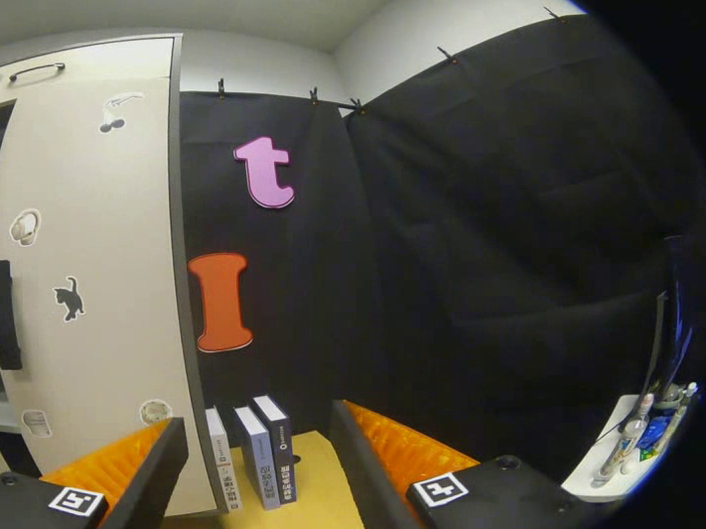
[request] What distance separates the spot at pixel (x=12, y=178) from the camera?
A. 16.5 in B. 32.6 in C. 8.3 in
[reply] C.
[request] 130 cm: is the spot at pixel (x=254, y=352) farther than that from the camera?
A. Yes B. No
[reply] B.
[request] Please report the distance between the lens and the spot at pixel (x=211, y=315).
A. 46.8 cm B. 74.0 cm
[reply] B.
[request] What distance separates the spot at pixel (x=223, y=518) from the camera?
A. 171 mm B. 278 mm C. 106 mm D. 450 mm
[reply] D.
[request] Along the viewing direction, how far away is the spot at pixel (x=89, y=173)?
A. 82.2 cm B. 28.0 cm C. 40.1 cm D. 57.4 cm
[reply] B.
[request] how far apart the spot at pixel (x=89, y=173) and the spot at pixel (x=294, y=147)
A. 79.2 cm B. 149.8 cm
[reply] A.
